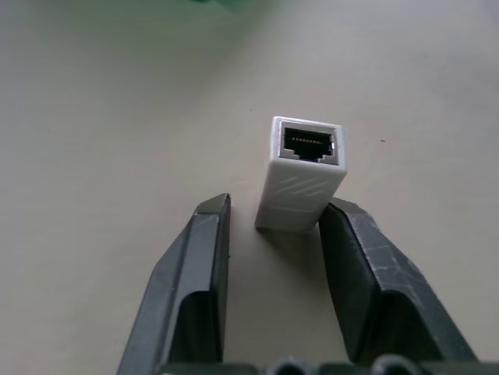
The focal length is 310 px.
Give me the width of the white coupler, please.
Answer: 1.8cm.
